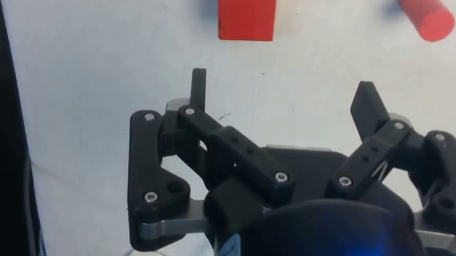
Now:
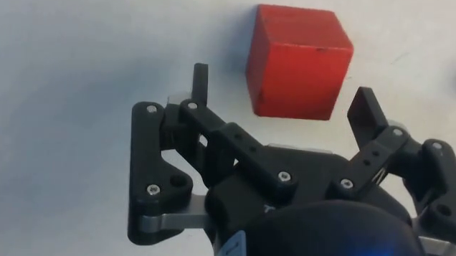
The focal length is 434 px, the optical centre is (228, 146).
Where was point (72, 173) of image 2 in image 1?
[105, 102]
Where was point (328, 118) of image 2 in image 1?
[271, 39]
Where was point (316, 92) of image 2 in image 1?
[258, 19]
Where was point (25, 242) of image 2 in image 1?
[76, 161]
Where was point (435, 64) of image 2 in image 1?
out of view
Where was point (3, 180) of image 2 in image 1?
[58, 109]
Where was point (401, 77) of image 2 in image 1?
[337, 11]
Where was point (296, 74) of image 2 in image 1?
[241, 6]
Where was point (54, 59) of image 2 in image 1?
[86, 13]
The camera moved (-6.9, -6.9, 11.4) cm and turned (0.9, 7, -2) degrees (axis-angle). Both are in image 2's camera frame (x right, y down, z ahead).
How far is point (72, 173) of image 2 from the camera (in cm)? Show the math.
Match in image 1: (105, 102)
Lens distortion: small
Corrected for the turn = (105, 102) rotated by (-0.9, -7, 2) degrees = (47, 102)
Disparity in y = 102 - 173 = -71 px
Pixels from centre = 102 - 146 = -44 px
Depth = (focal length * move down - pixels from centre * move ahead) / disparity = (434 * (-6.9) - (-44) * 11.4) / (-71) = (-2994.6 - (-501.6)) / (-71) = -2493 / (-71) = 35.1 cm
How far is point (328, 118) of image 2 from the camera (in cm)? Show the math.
Match in image 1: (271, 39)
Lens distortion: small
Corrected for the turn = (271, 39) rotated by (-0.9, -7, 2) degrees = (221, 47)
Disparity in x = 221 - 328 = -107 px
Pixels from centre = 221 - 228 = -7 px
Depth = (focal length * move right - pixels from centre * move ahead) / disparity = (434 * (-6.9) - (-7) * 11.4) / (-107) = (-2994.6 - (-79.8)) / (-107) = -2914.8 / (-107) = 27.2 cm
